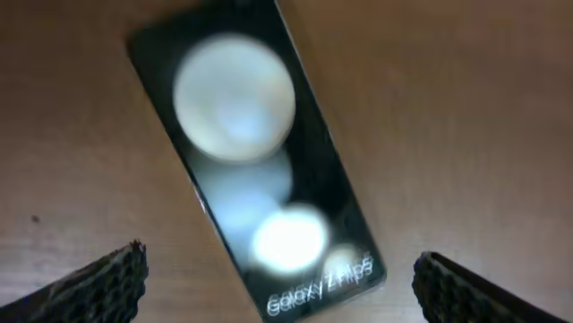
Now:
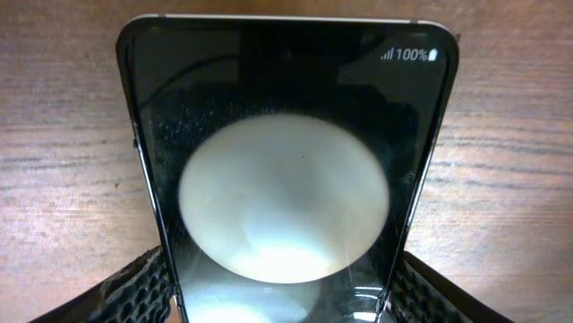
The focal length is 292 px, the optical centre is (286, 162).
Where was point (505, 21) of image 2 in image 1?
[522, 217]
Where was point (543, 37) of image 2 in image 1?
[551, 228]
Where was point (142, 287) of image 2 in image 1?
on the gripper
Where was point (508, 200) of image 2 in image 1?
out of view
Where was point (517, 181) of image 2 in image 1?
out of view
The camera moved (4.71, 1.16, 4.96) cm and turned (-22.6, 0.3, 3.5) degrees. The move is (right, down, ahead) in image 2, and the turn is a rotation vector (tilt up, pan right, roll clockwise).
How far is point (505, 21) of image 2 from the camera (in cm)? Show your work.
In image 1: (522, 217)
Lens distortion: small
Without the rotation = (522, 217) rotated by (22.6, -0.3, -3.5) degrees = (522, 86)
Shift in y = 86 - 21 = 65 px
Pixels from centre = 86 - 162 = -76 px
Depth = (focal length * move down - pixels from centre * move ahead) / shift = (292 * 1.16 - (-76) * 4.96) / 65 = (338.72 - (-376.96)) / 65 = 715.68 / 65 = 11.0 cm
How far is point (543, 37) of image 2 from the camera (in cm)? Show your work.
In image 1: (551, 228)
Lens distortion: small
Without the rotation = (551, 228) rotated by (22.6, -0.3, -3.5) degrees = (548, 95)
Shift in y = 95 - 37 = 58 px
Pixels from centre = 95 - 162 = -67 px
Depth = (focal length * move down - pixels from centre * move ahead) / shift = (292 * 1.16 - (-67) * 4.96) / 58 = (338.72 - (-332.32)) / 58 = 671.04 / 58 = 11.6 cm
